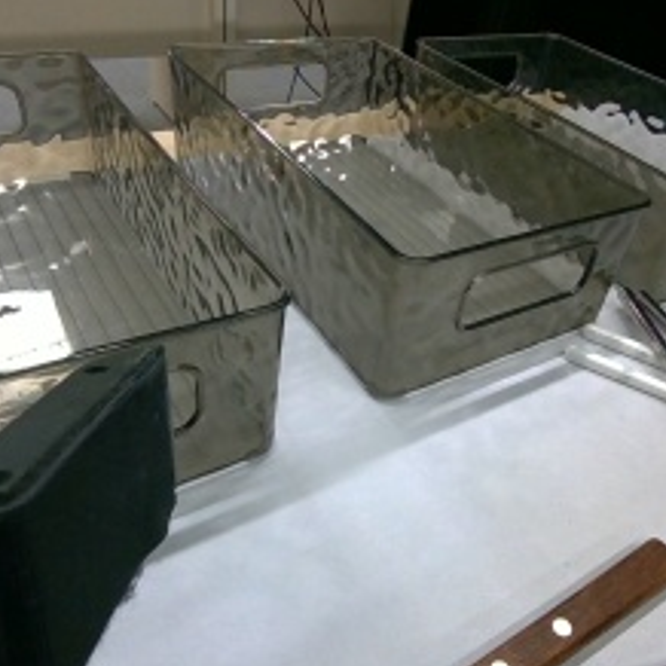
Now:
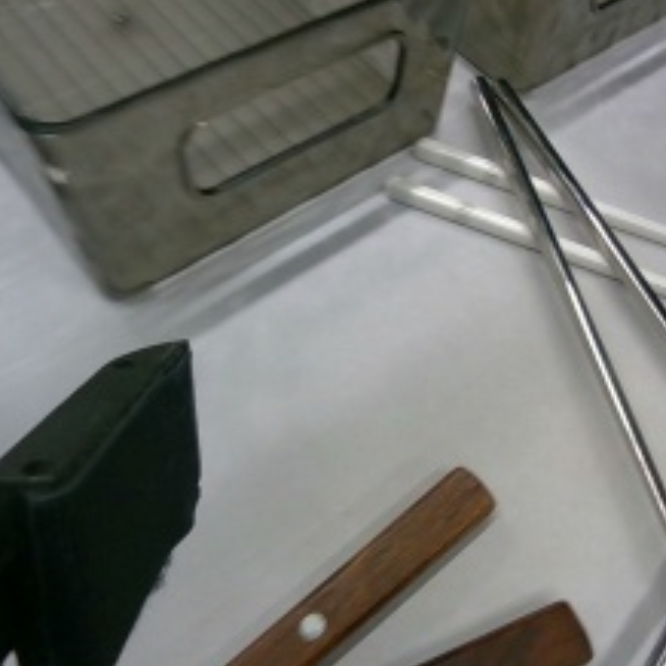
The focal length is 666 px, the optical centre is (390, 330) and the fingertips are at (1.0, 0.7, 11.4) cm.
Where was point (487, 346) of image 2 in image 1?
[656, 466]
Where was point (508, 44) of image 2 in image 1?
[645, 270]
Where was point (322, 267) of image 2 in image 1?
[525, 398]
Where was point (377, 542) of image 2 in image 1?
[601, 577]
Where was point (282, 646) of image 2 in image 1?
[541, 637]
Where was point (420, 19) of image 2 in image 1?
[608, 237]
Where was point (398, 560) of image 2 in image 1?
[619, 592]
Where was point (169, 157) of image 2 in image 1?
[457, 296]
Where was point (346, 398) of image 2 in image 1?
[555, 486]
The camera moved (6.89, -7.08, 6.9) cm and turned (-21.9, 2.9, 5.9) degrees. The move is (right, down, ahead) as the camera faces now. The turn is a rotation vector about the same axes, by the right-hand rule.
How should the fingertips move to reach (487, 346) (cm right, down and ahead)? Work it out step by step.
Match in image 1: (656, 466)
Lens distortion: small
Without the rotation = (656, 466) rotated by (21.9, -2.9, -5.9) degrees = (617, 182)
Parallax in y = 182 − 346 = -164 px
Pixels from centre = 182 − 330 = -148 px
Depth = (focal length × move down − pixels from centre × move ahead) / parallax = (666 × (-7.08) − (-148) × 6.9) / (-164) = (-4715.28 − (-1021.2)) / (-164) = -3694.08 / (-164) = 22.5 cm
Right of the camera = (x − centre x) × depth / focal length = (487 − 390) × 22.5 / 666 = 3.3 cm
Down from the camera = (y − centre y) × depth / focal length = (346 − 330) × 22.5 / 666 = 0.5 cm
From the fingertips = (right, down, depth) − fingertips = (3.3, 0.5, 22.5) − (1.0, 0.7, 11.4) = (2.3, -0.2, 11.1) cm
Would closing now pinch that exact spot? no
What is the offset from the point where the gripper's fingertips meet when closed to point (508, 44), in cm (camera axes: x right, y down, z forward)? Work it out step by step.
Match in image 1: (645, 270)
Lens distortion: small
Without the rotation = (645, 270) rotated by (21.9, -2.9, -5.9) degrees = (614, -34)
Parallax in x = 614 − 508 = 106 px
Pixels from centre = 614 − 390 = 224 px
Depth = (focal length × move right − pixels from centre × move ahead) / parallax = (666 × 6.89 − 224 × 6.9) / 106 = (4588.74 − 1545.6) / 106 = 3043.14 / 106 = 28.7 cm
Right of the camera = (x − centre x) × depth / focal length = (508 − 390) × 28.7 / 666 = 5.1 cm
Down from the camera = (y − centre y) × depth / focal length = (44 − 330) × 28.7 / 666 = -12.3 cm
From the fingertips = (right, down, depth) − fingertips = (5.1, -12.3, 28.7) − (1.0, 0.7, 11.4) = (4.1, -13.0, 17.3) cm
Would closing now pinch that exact spot? no
